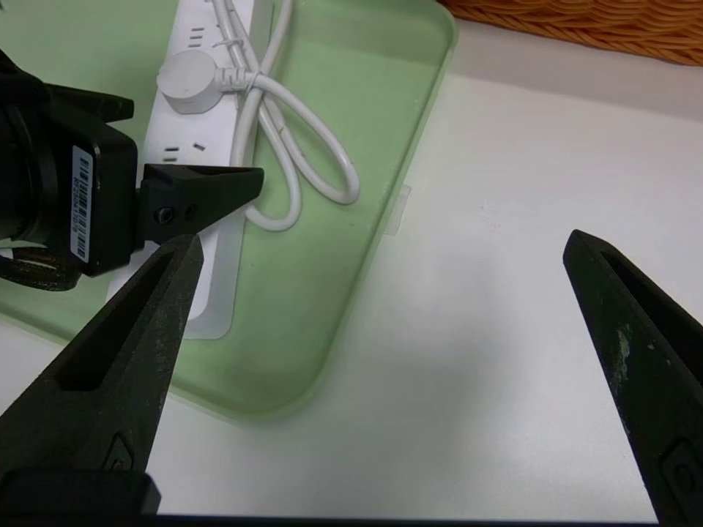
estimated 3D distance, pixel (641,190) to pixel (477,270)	9.5 cm
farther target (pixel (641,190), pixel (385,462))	pixel (641,190)
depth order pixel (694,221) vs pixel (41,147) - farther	pixel (694,221)
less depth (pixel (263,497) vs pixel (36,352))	pixel (263,497)
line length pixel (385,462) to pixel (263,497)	5.3 cm
